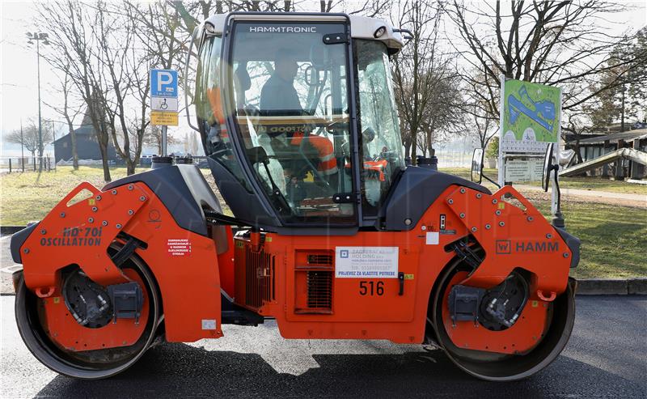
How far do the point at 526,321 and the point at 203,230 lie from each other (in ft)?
8.36

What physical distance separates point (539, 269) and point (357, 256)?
134 centimetres

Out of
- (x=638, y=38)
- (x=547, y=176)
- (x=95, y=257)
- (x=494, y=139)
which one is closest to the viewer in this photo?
(x=95, y=257)

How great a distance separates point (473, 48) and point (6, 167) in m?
33.0

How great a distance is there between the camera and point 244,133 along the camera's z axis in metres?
3.84

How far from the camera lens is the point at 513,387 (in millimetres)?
3826

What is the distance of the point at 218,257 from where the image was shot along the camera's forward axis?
4.40 m

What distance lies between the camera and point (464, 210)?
376cm

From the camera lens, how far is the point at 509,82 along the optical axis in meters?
7.93

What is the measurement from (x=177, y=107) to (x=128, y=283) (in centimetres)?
604

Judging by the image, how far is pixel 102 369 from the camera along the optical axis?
3.85 m

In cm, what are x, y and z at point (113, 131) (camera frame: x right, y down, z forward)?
(-659, -213, 1620)

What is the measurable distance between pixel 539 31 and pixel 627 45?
2315 mm

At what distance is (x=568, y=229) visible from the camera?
9.87 meters

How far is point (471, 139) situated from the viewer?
183 feet

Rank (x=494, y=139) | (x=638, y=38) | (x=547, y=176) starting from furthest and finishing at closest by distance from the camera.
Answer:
(x=494, y=139) → (x=638, y=38) → (x=547, y=176)

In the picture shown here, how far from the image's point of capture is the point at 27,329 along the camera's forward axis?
375cm

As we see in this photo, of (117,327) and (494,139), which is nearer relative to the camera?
(117,327)

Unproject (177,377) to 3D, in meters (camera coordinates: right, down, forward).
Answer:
(-1.11, 1.35, 3.92)

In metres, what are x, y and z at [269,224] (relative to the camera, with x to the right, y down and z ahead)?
(-0.40, 0.19, 3.85)

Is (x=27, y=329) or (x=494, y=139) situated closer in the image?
(x=27, y=329)

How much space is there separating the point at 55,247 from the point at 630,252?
316 inches
